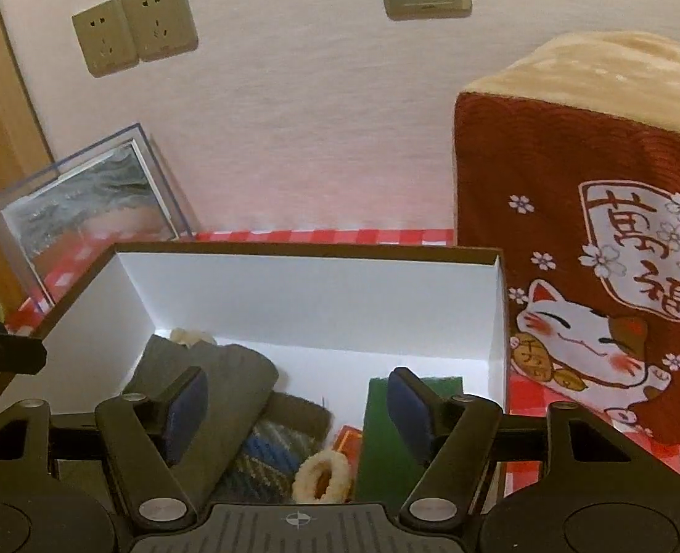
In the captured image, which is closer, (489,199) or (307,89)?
(489,199)

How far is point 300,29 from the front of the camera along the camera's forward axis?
1.402 feet

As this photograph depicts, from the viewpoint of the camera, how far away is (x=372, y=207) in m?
0.546

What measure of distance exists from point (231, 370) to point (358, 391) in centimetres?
10.4

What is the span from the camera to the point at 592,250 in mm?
252

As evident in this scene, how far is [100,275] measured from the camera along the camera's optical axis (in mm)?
382

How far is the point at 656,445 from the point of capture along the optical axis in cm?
27.4

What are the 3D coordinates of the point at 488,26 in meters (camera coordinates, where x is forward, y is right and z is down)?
(0.386, 0.150, -0.239)

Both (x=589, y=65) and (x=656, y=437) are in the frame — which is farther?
(x=656, y=437)

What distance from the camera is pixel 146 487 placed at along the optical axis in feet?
0.197

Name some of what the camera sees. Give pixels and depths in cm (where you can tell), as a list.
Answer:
- cream fuzzy ring (323, 478)
- red cat cushion (613, 284): 25.1 cm
- striped fabric (265, 453): 31.5 cm

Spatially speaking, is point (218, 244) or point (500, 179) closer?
point (500, 179)

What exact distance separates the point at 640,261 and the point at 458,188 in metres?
0.132

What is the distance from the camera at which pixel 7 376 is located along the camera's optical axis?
280 millimetres

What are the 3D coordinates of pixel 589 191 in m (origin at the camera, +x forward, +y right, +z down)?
(0.233, 0.143, -0.047)

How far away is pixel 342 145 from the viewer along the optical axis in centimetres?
50.5

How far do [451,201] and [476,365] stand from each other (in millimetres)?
216

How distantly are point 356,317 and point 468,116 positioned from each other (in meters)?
0.183
